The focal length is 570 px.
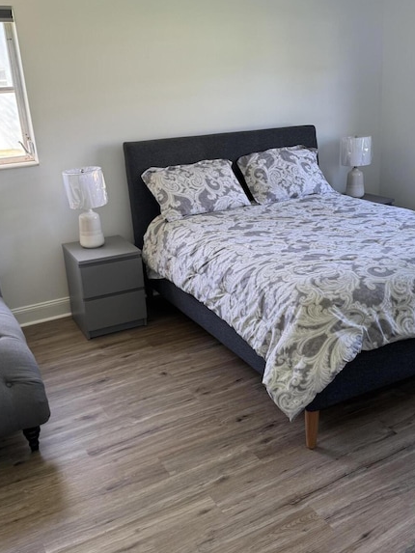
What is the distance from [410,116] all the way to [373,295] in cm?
285

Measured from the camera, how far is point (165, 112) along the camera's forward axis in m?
4.00

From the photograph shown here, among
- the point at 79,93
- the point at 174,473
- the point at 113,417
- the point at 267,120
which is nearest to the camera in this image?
the point at 174,473

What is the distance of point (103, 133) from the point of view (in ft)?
12.6

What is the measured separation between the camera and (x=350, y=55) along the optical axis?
4.60 metres

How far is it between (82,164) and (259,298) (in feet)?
6.23

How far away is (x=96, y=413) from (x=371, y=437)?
4.23ft

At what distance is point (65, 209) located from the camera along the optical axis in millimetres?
3839

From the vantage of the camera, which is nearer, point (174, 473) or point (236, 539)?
point (236, 539)

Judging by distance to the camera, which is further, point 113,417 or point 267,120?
point 267,120

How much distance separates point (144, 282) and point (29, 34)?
169 centimetres

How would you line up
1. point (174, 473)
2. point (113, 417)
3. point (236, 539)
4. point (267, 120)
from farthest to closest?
point (267, 120) > point (113, 417) > point (174, 473) > point (236, 539)

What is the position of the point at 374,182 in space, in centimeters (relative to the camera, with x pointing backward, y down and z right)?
(-502, -85, 151)

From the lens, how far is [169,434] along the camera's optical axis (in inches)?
101

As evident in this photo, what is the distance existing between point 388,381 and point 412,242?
73 centimetres

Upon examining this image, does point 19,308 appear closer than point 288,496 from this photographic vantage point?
No

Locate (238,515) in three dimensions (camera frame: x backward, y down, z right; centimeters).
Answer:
(-206, 87, 12)

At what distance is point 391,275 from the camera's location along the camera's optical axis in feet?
7.90

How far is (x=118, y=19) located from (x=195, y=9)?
572mm

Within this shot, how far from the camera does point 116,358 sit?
131 inches

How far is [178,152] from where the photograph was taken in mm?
3969

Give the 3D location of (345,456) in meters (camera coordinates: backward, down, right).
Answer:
(-2.33, 0.75, 0.57)

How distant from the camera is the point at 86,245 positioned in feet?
12.0
